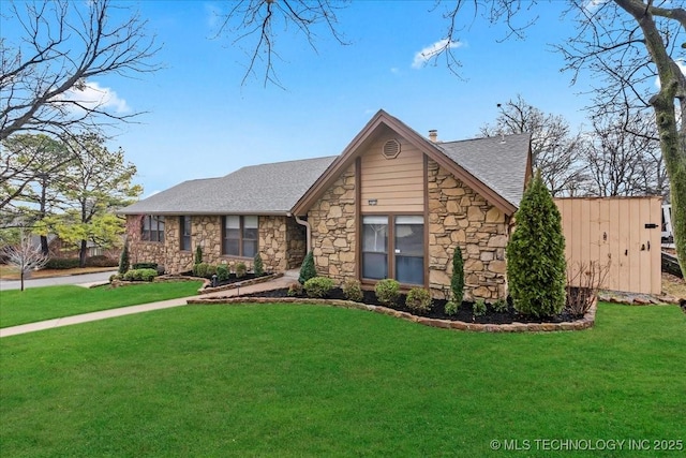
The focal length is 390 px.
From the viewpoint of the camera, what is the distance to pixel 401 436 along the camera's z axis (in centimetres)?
368

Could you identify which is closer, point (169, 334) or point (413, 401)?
point (413, 401)

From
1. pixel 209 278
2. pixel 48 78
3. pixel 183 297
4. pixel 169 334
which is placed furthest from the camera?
pixel 209 278

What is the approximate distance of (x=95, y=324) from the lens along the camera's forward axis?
28.7 ft

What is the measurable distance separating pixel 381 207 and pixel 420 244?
143 cm

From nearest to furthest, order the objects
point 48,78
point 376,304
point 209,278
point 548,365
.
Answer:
point 48,78, point 548,365, point 376,304, point 209,278

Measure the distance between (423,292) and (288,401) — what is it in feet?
14.7

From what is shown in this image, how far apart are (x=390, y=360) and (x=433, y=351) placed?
30.1 inches

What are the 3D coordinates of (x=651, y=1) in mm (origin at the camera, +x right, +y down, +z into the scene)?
(2212, -1631, 2766)

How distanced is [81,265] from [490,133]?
98.0 ft

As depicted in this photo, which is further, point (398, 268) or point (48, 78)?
point (398, 268)

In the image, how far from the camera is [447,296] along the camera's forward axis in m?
8.91

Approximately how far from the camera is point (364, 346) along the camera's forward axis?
6195 mm

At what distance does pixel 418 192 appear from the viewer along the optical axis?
30.9ft

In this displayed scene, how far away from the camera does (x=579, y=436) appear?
3.57m

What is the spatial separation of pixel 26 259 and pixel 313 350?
56.4 feet

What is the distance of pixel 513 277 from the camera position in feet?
24.3

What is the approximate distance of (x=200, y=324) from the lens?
7.92 meters

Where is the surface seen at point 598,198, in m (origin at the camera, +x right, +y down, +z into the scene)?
(6.41, -0.75, 9.66)

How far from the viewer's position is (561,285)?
7102mm

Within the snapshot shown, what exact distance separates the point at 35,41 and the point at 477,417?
5.82 metres

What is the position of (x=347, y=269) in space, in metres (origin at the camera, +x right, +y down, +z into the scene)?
(0.13, 1.12, 10.59)

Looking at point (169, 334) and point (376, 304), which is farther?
point (376, 304)
